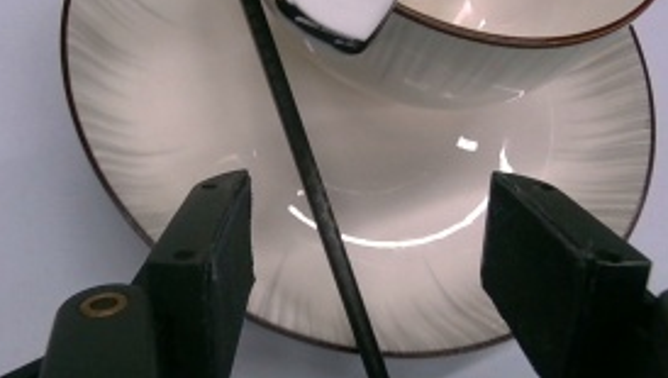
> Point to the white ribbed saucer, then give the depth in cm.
column 169, row 96, 16 centimeters
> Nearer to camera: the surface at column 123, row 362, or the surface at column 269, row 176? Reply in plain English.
The surface at column 123, row 362.
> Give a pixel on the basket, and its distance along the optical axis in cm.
I'd need a view that shows the basket, and this one doesn't.
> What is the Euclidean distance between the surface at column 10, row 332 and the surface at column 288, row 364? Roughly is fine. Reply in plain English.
~8 centimeters
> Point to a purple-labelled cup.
This photo doesn't show any purple-labelled cup.
